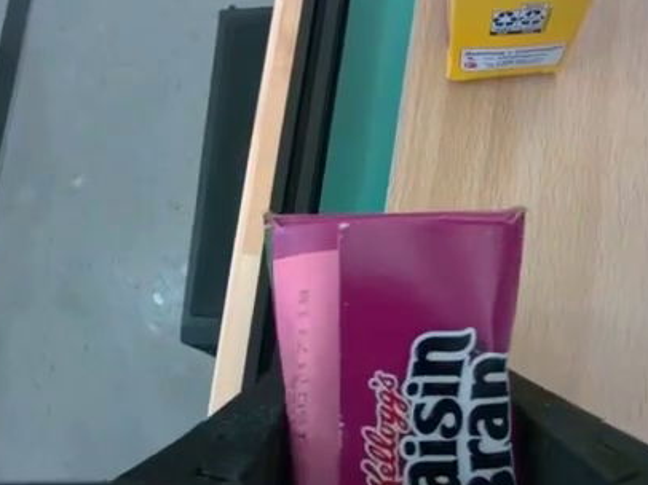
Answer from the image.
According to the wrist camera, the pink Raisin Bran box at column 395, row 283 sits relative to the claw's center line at 31 mm up.
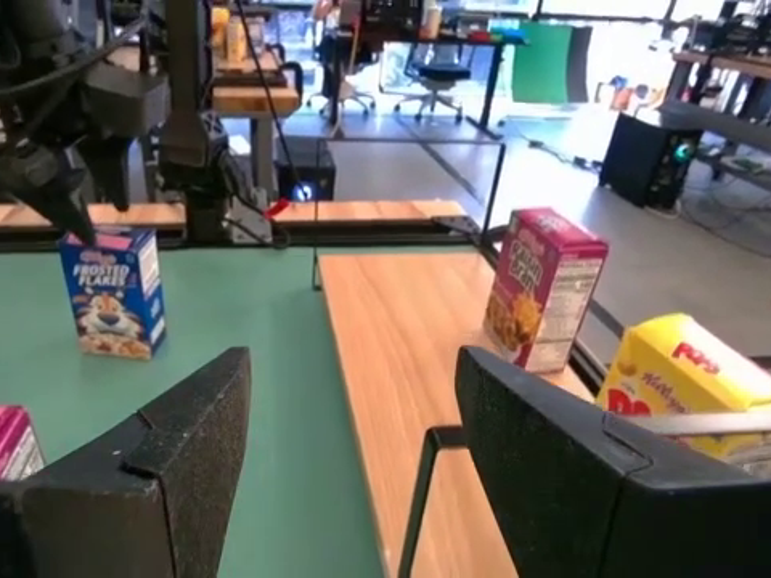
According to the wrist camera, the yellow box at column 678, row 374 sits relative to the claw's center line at 77 mm down.
